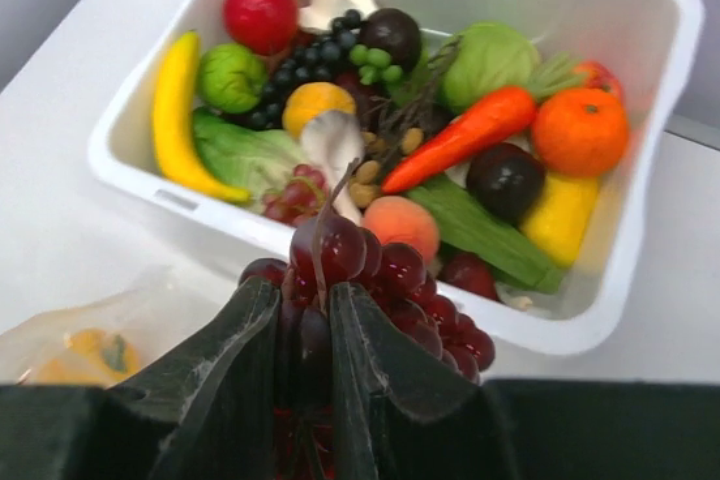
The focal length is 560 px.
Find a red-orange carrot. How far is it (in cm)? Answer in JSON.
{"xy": [500, 114], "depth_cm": 46.5}
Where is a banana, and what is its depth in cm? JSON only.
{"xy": [174, 142], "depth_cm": 48.9}
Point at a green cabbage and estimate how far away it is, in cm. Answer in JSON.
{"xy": [251, 158], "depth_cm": 49.6}
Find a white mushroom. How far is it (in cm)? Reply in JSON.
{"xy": [331, 142], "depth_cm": 46.5}
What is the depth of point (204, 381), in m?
0.08
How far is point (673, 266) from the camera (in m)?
0.48
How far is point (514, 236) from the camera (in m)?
0.46
